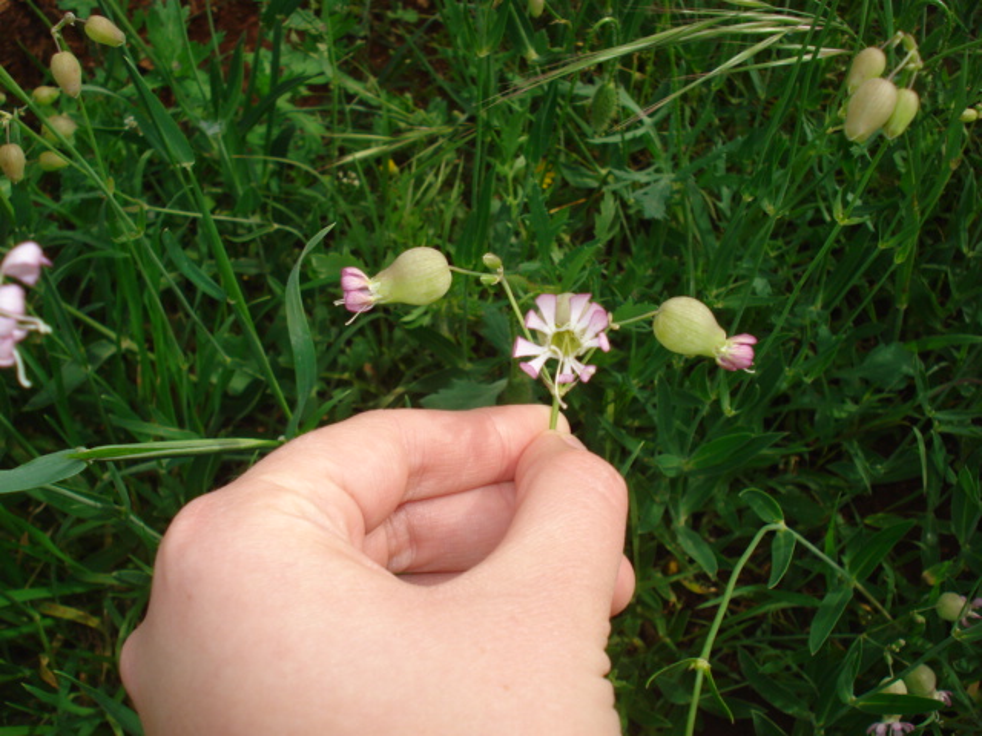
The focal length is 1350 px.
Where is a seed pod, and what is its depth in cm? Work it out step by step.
Position in the image: (415, 278)
Edges: (376, 290), (448, 266)
Span in the image = √((448 − 376)² + (290 − 266)²) = 76 px
Real span ≈ 1.6 cm
Depth = focal length × real span ÷ span in the image = 1350 × 1.6 ÷ 76 = 28.4 cm
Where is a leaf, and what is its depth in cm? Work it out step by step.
Position in the image: (301, 335)
Edges: (292, 436), (307, 241)
Span in the image = √((307 − 292)² + (436 − 241)²) = 196 px
Real span ≈ 3.9 cm
Depth = focal length × real span ÷ span in the image = 1350 × 3.9 ÷ 196 = 26.9 cm
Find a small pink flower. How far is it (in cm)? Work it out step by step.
Position in the image: (563, 336)
Edges: (528, 373), (596, 304)
Span in the image = √((596 − 528)² + (373 − 304)²) = 97 px
Real span ≈ 2.1 cm
Depth = focal length × real span ÷ span in the image = 1350 × 2.1 ÷ 97 = 29.2 cm
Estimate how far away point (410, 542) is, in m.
0.286
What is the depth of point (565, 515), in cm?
24.3
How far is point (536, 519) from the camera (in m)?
0.242
